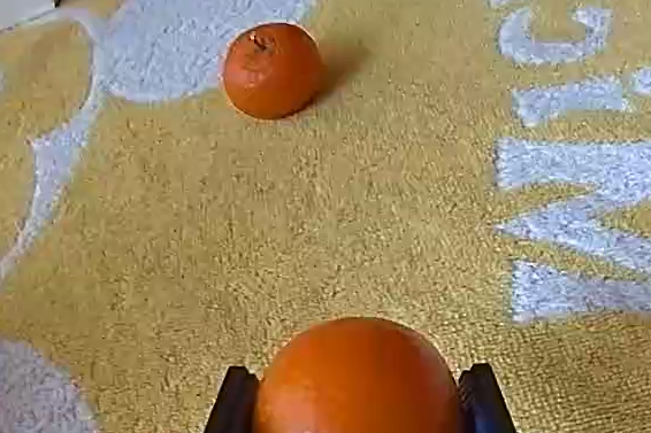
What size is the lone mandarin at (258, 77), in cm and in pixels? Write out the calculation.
Real size ≈ 4.1 cm
Edge pixels: (225, 94), (319, 48)
Apparent size = √((319 - 225)² + (94 - 48)²) = 105 px
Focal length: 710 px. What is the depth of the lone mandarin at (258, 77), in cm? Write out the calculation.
Depth = focal length × real size / apparent size = 710 × 4.1 / 105 = 27.7 cm
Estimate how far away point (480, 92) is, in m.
0.258
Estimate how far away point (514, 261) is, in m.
0.202
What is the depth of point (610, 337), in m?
0.176
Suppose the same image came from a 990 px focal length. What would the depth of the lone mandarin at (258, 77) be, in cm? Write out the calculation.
Depth = focal length × real size / apparent size = 990 × 4.1 / 105 = 38.7 cm
